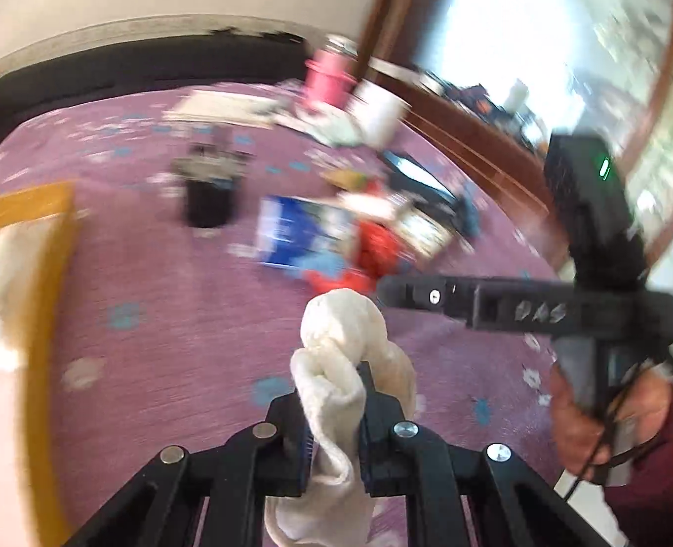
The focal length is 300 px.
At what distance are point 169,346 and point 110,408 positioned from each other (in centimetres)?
5.7

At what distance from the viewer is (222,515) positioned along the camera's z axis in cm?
4.4

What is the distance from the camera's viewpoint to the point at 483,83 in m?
1.059

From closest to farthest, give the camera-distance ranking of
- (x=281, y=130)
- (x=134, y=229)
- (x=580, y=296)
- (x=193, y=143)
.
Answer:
(x=580, y=296) → (x=134, y=229) → (x=193, y=143) → (x=281, y=130)

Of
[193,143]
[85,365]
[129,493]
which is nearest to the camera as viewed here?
[129,493]

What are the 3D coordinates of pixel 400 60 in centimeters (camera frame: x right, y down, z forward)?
(33.3, -112.8, 128.4)

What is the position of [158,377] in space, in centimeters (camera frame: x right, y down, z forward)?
(-10.7, 6.0, 15.1)

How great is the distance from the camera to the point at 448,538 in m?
0.038

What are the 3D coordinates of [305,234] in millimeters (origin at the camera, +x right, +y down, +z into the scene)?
(-24, -30, 233)

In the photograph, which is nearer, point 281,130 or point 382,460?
point 382,460

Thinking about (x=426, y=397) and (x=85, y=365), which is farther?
(x=426, y=397)

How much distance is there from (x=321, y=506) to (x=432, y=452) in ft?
0.141

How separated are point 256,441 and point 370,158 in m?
0.469

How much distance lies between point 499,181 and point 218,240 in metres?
1.001

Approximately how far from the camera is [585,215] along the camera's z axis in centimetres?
11.9

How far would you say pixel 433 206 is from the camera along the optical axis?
34.2cm

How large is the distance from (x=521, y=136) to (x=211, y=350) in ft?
4.003

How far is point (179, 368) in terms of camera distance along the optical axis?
0.524 ft

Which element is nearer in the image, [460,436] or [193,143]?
[460,436]

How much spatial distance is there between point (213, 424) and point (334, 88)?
25.03 inches

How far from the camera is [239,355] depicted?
18.0 centimetres

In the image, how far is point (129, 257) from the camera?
204 mm

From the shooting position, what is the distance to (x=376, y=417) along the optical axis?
3.26 inches
